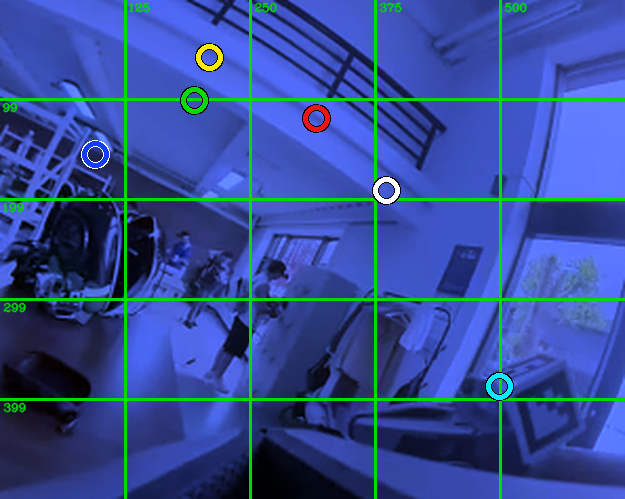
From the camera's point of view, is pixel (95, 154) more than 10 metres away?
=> no
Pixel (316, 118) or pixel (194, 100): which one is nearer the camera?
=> pixel (316, 118)
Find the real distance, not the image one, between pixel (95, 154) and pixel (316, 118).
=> approx. 4.55 metres
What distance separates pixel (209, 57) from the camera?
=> approx. 2.39 metres
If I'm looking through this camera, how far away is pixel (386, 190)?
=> approx. 3.20 metres
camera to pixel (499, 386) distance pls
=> approx. 0.25 metres
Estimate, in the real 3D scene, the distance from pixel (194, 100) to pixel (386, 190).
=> approx. 2.37 metres
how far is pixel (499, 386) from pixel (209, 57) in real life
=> approx. 2.94 metres
